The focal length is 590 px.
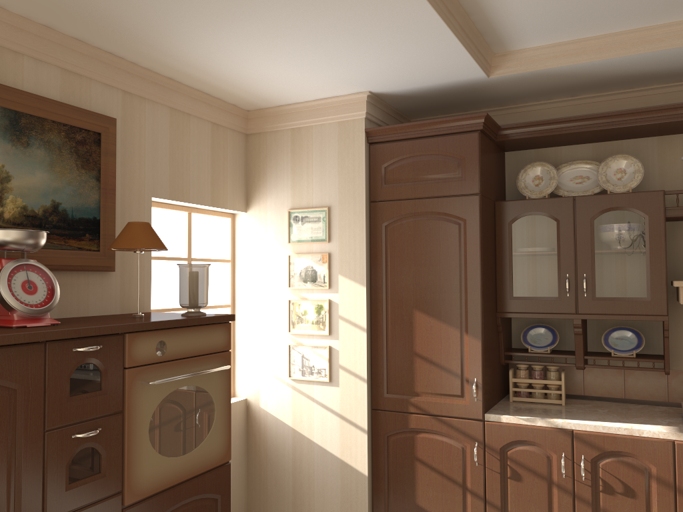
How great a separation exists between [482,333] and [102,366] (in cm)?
176

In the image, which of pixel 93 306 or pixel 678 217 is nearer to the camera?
pixel 93 306

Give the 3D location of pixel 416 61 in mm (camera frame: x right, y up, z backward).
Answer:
(345, 897, -2720)

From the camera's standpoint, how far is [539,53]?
2831mm

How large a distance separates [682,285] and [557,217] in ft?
2.18

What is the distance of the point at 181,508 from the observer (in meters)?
2.32

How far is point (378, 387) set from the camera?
3.15 metres

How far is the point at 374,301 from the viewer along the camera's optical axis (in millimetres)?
3175

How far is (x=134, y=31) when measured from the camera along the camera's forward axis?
2.38m

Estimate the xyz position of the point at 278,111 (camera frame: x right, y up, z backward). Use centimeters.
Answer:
(-37, 84, -343)

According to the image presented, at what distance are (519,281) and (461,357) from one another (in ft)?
1.75

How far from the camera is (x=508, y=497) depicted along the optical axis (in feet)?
9.28

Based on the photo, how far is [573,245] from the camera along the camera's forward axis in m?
3.00

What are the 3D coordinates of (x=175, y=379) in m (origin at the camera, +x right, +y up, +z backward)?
(-0.62, -0.46, -2.21)

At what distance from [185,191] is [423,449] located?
71.3 inches

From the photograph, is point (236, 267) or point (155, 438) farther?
point (236, 267)

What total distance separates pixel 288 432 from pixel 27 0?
7.96 ft

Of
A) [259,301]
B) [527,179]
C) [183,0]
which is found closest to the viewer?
[183,0]

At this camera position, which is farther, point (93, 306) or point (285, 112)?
point (285, 112)

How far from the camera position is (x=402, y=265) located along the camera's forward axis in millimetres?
3114

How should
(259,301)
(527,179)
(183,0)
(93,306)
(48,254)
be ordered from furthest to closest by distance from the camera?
(259,301) → (527,179) → (93,306) → (48,254) → (183,0)

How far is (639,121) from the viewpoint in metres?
2.88

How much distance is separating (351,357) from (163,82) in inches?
67.0
